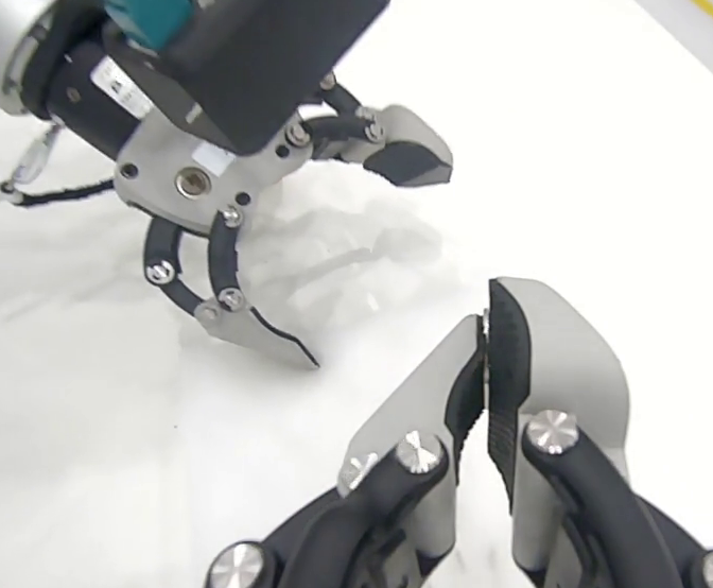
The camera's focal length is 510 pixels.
Comparing the spot at pixel (636, 552) with the spot at pixel (280, 315), the object at greater depth is the spot at pixel (280, 315).
As for the spot at pixel (403, 496) and the spot at pixel (297, 326), the farther away is the spot at pixel (297, 326).
The spot at pixel (211, 48) lies at roughly 12.2 cm from the camera.
Of the spot at pixel (509, 114) and the spot at pixel (348, 353), the one nearer the lens is the spot at pixel (348, 353).
